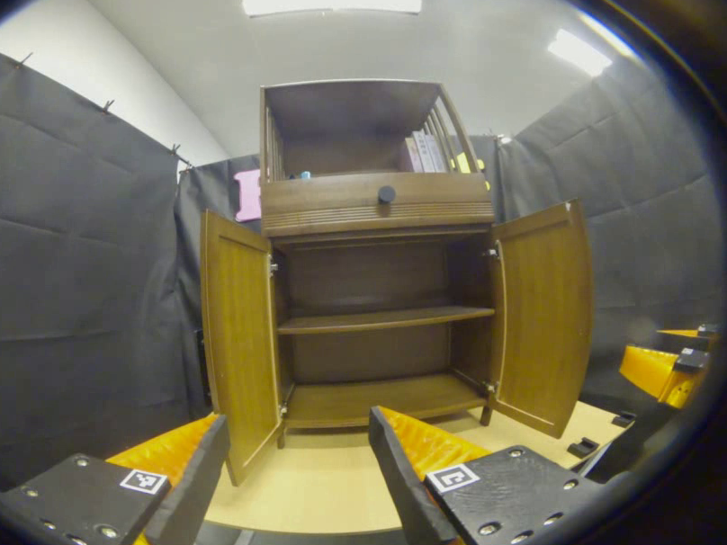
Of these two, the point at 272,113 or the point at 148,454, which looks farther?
the point at 272,113

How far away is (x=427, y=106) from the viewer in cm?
68.3

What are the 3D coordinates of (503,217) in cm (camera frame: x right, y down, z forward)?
(62.2, -25.8, 113.0)

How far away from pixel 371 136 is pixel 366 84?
21.2 cm

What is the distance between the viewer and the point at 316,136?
786 millimetres

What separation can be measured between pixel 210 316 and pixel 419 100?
0.78m

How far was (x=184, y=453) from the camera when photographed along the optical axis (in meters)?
0.10

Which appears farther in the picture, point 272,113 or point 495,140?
point 495,140

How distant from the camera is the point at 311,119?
0.72m

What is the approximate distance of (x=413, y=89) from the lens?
61.5cm

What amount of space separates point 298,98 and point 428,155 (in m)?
0.38

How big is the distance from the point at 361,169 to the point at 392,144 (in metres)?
0.15

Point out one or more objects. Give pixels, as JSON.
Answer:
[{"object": "light wooden platform", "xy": [335, 483]}, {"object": "brown wooden shoe cabinet", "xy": [376, 203]}]

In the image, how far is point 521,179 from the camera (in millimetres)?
1138

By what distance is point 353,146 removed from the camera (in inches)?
30.75

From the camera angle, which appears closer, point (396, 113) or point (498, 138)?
point (396, 113)

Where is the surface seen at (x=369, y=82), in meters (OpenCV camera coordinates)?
(0.053, -0.541, 0.586)

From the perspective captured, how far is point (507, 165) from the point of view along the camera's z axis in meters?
1.17
